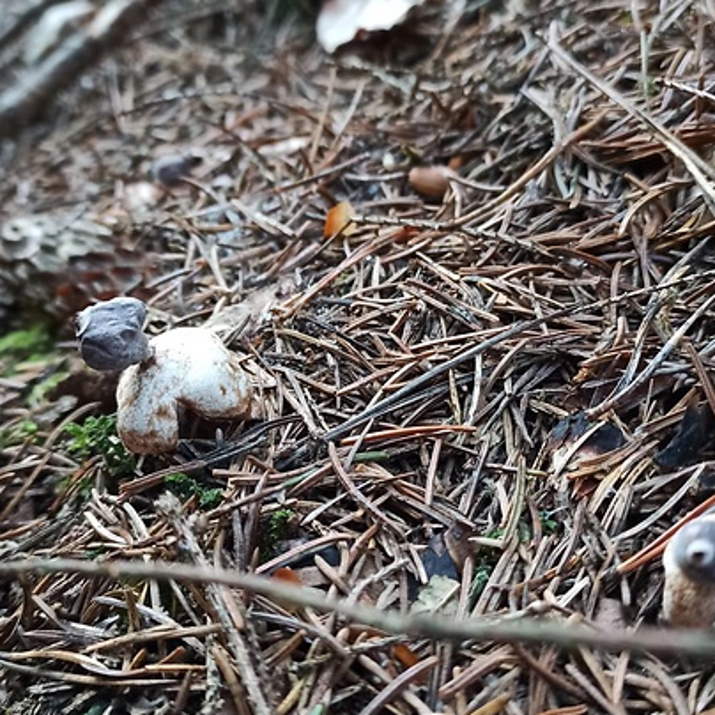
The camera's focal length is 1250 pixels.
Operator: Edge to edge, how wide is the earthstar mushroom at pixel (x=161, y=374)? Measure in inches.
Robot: 0.9 inches
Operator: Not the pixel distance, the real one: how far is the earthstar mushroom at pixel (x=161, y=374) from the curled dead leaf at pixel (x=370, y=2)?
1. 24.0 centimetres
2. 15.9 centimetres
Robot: 2
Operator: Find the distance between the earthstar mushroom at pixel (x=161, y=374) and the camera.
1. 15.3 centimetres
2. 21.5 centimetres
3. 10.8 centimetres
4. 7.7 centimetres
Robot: 2
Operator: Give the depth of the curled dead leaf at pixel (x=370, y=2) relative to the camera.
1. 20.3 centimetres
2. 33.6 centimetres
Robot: 2
